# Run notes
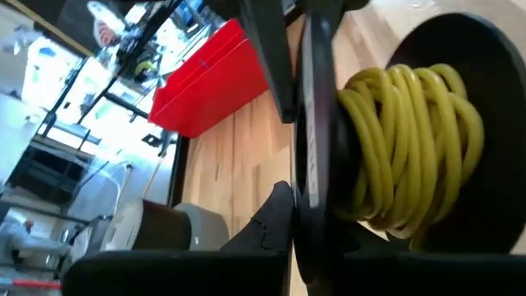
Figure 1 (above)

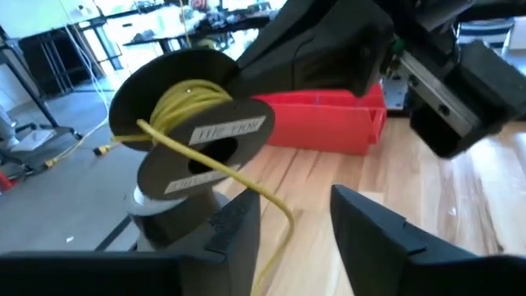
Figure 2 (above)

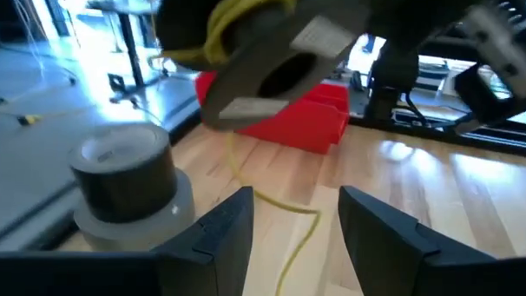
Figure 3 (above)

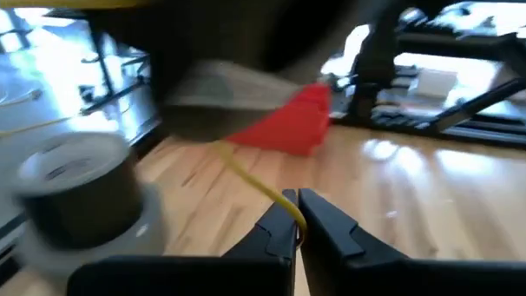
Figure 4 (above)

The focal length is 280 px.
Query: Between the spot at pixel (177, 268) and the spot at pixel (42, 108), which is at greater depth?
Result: spot at pixel (42, 108)
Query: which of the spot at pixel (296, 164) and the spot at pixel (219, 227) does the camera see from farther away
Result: spot at pixel (296, 164)
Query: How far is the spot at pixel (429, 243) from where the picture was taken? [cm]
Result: 33.9
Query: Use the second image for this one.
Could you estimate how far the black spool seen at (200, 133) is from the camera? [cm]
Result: 11.6
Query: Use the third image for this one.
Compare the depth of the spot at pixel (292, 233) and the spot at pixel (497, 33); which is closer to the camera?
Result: spot at pixel (497, 33)
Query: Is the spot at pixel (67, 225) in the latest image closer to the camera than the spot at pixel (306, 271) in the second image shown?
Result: Yes.
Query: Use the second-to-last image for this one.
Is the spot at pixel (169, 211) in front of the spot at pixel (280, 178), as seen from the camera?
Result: Yes.
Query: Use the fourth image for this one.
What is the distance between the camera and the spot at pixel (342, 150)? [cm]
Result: 52.4
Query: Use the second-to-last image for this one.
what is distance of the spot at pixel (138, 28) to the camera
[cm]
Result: 327.8
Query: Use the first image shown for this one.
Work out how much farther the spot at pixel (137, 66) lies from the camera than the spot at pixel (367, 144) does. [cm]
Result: 330.9
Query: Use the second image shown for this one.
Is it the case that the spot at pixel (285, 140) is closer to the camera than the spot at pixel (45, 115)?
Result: Yes.
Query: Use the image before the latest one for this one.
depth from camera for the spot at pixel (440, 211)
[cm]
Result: 41.3
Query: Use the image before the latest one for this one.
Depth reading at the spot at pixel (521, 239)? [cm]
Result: 37.5
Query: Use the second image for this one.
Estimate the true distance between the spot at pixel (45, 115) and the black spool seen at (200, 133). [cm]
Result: 369.6
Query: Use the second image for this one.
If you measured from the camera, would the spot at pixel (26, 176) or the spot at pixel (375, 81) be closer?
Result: spot at pixel (375, 81)
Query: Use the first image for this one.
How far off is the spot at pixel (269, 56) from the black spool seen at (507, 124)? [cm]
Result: 7.3
